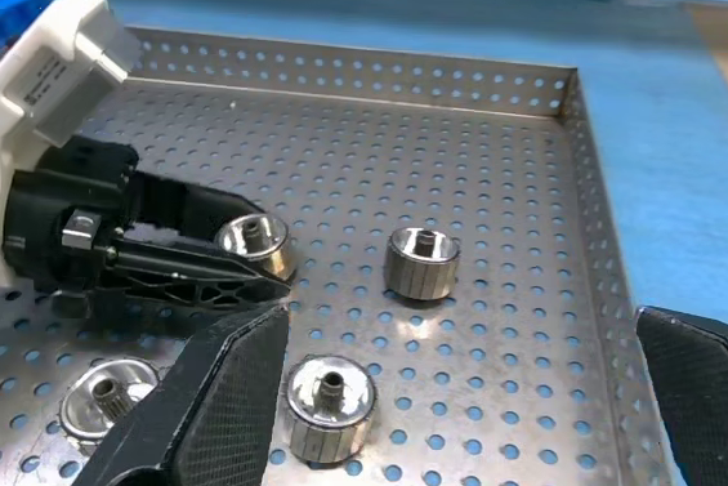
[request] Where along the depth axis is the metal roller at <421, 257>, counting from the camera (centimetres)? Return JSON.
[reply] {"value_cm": 22.8}
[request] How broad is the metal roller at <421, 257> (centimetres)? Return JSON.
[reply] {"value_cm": 3.4}
